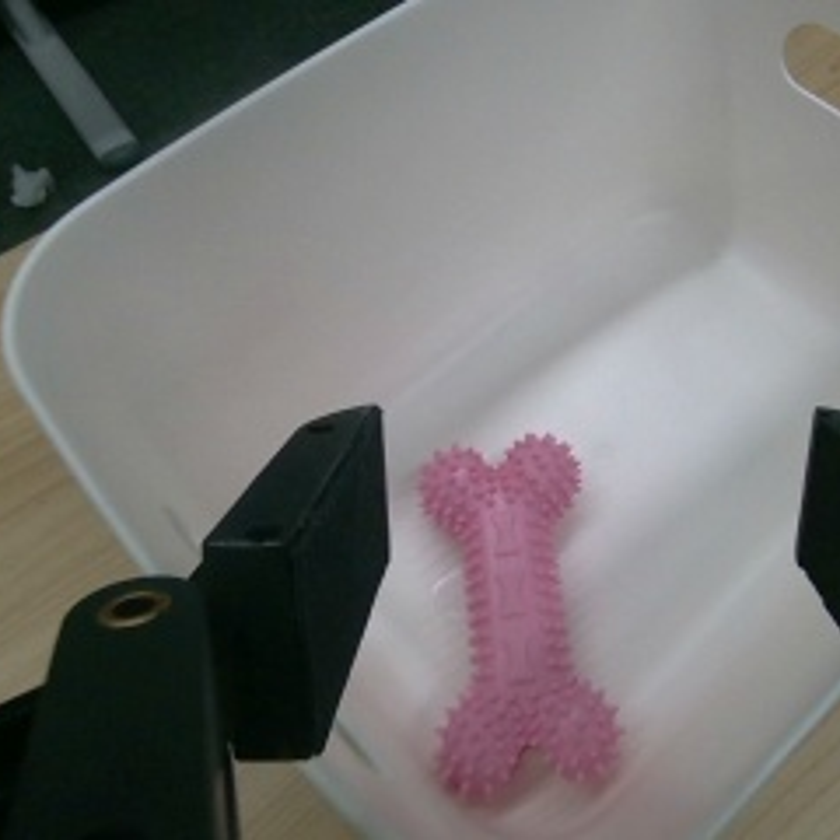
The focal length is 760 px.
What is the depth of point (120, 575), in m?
0.283
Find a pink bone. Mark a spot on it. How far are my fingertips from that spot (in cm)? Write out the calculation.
Where the fingertips would meet: at (586, 471), depth: about 11.4 cm
Pink bone: at (516, 614), depth: about 24.6 cm
Ahead = object depth - fingertip depth = 24.6 - 11.4 = 13.2 cm
Right of the fingertips: about -1.1 cm
Down from the fingertips: about 5.5 cm
Straight-line distance = sqrt(ahead^2 + right^2 + down^2) = sqrt(13.2^2 + (-1.1)^2 + 5.5^2) = 14.3 cm
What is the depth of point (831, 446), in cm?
9.3
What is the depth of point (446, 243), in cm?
28.2
